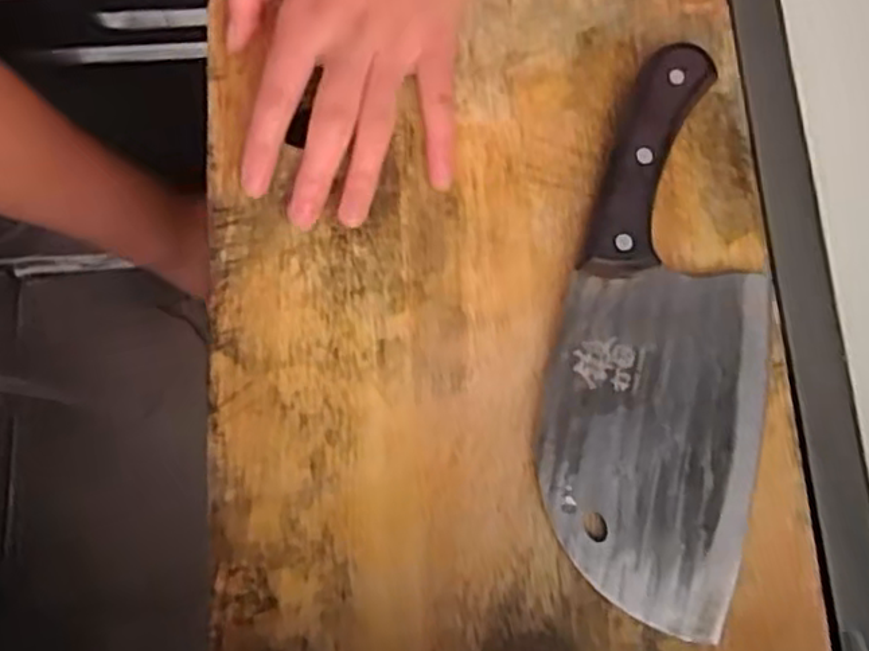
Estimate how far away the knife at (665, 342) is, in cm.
35.3
